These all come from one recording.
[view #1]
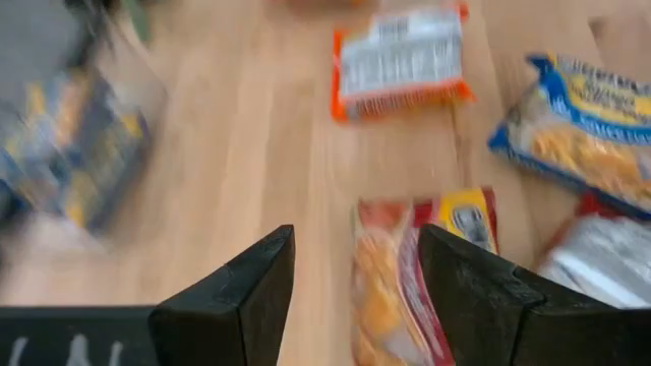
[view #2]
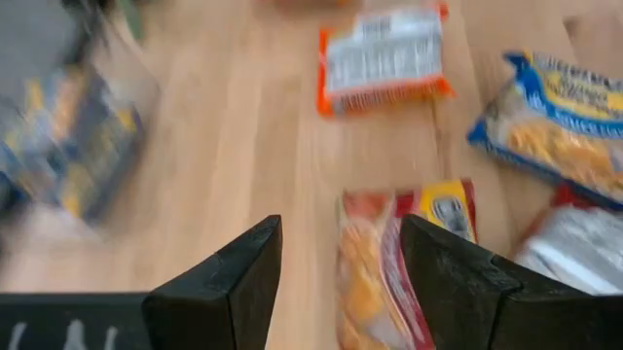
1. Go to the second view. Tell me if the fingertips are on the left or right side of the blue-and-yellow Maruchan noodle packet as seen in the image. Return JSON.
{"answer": "left"}
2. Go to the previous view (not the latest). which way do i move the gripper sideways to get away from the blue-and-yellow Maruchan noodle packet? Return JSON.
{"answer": "left"}
